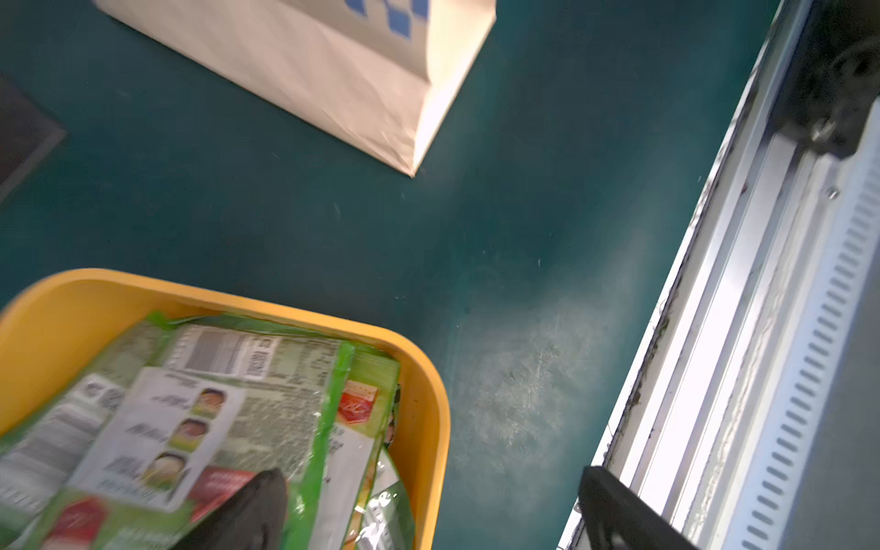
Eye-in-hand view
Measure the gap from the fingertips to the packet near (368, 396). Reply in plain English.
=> The gap from the gripper tips to the packet near (368, 396) is around 90 millimeters.
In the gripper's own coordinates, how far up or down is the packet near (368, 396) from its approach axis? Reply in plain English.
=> The gripper's vertical error to the packet near (368, 396), expressed in its own frame, is 41 millimeters down.
